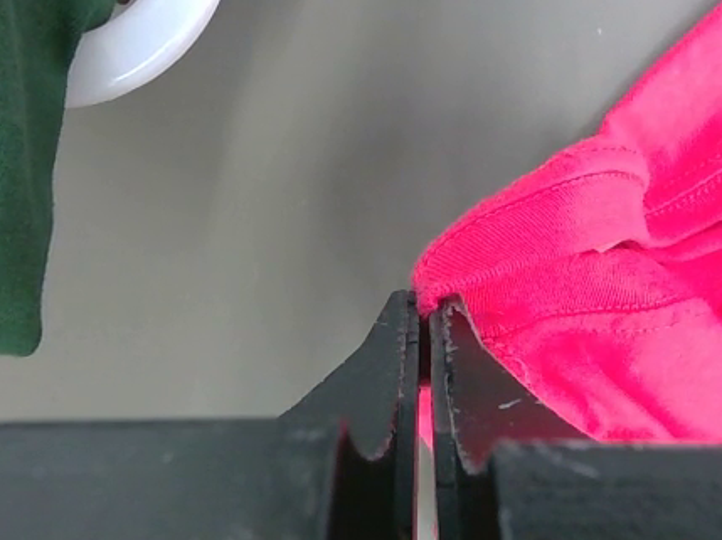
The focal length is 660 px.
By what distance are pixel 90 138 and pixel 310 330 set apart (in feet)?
0.34

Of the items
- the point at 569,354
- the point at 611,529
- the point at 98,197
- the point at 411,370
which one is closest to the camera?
the point at 611,529

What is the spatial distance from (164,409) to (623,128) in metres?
0.19

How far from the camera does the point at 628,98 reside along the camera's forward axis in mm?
225

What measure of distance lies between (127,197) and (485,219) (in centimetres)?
13.8

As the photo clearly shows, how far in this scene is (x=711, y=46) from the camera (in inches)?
8.63

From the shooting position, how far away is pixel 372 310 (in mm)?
239

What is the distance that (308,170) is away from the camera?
0.24 m

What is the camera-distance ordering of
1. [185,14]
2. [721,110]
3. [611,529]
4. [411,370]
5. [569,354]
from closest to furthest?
[611,529] < [411,370] < [185,14] < [569,354] < [721,110]

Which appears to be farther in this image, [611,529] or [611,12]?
[611,12]

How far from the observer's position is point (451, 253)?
161 millimetres

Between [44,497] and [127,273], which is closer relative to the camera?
[44,497]

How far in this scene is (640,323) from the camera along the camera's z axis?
0.20 m

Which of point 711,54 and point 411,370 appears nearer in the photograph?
point 411,370

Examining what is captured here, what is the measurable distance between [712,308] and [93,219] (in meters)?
0.22

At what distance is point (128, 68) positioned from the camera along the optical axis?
134 millimetres

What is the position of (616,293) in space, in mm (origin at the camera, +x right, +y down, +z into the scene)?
(77, 7, 193)

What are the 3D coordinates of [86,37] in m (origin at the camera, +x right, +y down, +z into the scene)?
(-0.055, -0.047, 0.134)

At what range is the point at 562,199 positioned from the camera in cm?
17.3

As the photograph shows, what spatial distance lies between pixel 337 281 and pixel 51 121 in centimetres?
13.0

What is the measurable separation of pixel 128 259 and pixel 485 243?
138 millimetres

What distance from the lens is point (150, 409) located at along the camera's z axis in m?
0.24

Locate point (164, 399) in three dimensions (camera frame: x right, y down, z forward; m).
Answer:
(-0.069, 0.046, 0.244)
